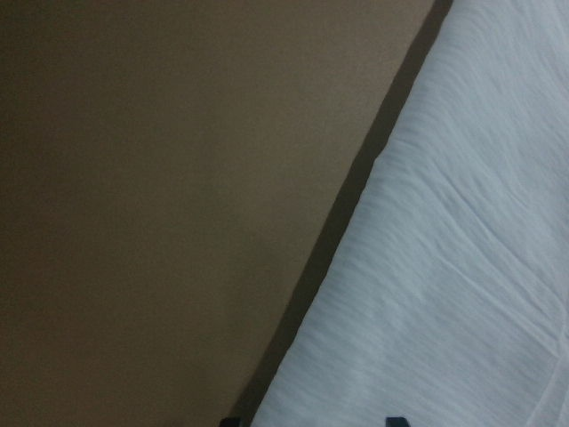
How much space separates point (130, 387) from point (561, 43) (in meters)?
0.312

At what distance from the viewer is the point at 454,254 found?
0.217m

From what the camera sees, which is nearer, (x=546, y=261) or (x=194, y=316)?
(x=194, y=316)

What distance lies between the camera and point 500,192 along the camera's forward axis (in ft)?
0.763

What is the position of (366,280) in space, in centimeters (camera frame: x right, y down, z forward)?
(3.8, 3.0, 19.0)

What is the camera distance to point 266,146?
0.176m

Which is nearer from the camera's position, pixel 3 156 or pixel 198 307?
pixel 3 156

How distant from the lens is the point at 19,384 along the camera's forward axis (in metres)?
0.137

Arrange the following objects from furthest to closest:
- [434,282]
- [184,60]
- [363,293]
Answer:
[434,282], [363,293], [184,60]

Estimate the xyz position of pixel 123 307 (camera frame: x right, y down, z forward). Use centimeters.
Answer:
(-5.9, 3.3, 15.1)

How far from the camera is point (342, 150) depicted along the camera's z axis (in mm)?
193

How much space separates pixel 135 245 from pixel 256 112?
0.073 m

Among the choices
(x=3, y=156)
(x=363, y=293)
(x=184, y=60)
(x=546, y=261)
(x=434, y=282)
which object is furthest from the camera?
(x=546, y=261)

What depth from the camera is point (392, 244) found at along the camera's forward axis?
19.9cm

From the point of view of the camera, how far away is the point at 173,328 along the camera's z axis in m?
0.159

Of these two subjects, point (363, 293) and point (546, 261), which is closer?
point (363, 293)

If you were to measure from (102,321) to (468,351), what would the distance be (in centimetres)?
18.2

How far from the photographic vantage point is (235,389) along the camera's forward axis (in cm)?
16.8

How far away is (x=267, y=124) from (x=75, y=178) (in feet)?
0.254

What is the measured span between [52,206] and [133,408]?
7.9cm

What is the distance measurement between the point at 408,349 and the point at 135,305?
0.131 m

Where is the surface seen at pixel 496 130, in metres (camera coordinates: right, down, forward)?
(0.120, -0.048, 0.233)

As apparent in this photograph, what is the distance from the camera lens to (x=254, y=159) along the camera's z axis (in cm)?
17.4
